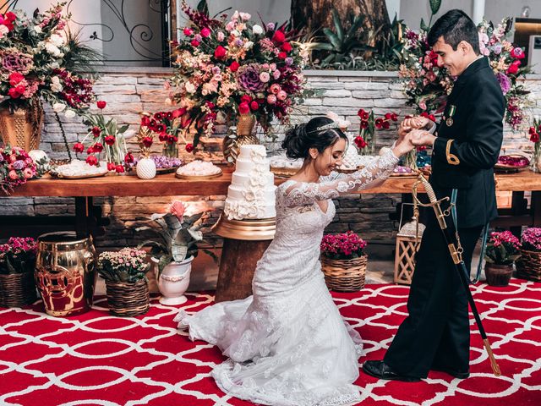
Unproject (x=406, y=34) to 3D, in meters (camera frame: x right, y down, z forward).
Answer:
(1.13, -1.41, 5.64)

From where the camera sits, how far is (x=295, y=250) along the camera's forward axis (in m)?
3.85

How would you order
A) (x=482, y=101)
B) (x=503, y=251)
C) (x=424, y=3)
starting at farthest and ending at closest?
(x=424, y=3)
(x=503, y=251)
(x=482, y=101)

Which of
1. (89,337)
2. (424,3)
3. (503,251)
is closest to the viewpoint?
(89,337)

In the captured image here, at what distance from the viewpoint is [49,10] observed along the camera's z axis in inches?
196

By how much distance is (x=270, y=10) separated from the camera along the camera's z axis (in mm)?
8031

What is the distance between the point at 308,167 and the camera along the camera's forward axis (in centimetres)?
376

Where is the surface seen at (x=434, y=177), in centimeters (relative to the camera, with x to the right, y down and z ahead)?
(87, -14, 359)

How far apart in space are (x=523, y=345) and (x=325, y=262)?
165 centimetres

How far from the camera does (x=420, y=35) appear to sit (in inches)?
217

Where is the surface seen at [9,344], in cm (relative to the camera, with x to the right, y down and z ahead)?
(-165, 89, 426)

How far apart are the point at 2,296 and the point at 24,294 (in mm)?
153

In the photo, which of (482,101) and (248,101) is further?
(248,101)

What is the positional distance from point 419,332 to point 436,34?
1.55m

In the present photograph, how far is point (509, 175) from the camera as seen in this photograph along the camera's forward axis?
5.48 metres

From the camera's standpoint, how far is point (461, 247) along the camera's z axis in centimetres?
343

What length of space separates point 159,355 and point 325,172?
1519 mm

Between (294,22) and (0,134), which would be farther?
(294,22)

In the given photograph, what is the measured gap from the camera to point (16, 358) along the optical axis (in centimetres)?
406

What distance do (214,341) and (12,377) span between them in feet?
3.93

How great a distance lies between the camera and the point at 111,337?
441 cm

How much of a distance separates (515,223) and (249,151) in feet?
8.90

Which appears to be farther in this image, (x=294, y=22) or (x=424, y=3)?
(x=424, y=3)
